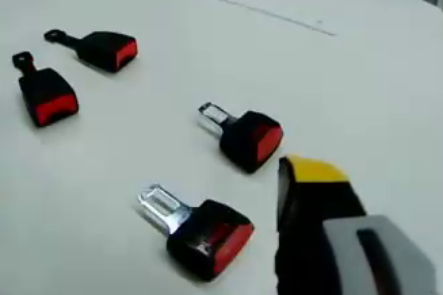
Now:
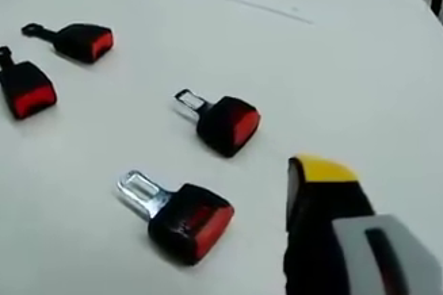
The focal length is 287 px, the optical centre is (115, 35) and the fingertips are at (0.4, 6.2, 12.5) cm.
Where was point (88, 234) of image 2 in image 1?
[106, 247]
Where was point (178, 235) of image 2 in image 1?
[197, 251]
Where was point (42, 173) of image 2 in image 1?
[62, 183]
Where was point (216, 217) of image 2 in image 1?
[235, 234]
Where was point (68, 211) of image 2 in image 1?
[86, 222]
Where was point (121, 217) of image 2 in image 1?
[140, 230]
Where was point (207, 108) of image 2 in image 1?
[231, 123]
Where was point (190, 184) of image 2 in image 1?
[211, 200]
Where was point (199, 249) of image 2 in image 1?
[217, 266]
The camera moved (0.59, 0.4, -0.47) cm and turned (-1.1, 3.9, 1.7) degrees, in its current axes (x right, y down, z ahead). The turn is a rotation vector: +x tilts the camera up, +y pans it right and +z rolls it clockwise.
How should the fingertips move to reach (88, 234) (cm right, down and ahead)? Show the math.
In image 1: (106, 247)
Lens distortion: too large to triangulate
Estimated depth ≈ 17.3 cm
Right of the camera ≈ -2.0 cm
Down from the camera ≈ 14.7 cm
From the fingertips = (right, down, depth) − fingertips = (-2.0, 14.7, 17.3) − (0.4, 6.2, 12.5) = (-2.4, 8.5, 4.8) cm
Between the fingers? no
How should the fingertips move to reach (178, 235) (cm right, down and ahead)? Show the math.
In image 1: (197, 251)
Lens distortion: too large to triangulate
Estimated depth ≈ 14.7 cm
Right of the camera ≈ 4.0 cm
Down from the camera ≈ 12.7 cm
From the fingertips = (right, down, depth) − fingertips = (4.0, 12.7, 14.7) − (0.4, 6.2, 12.5) = (3.6, 6.5, 2.2) cm
Between the fingers? no
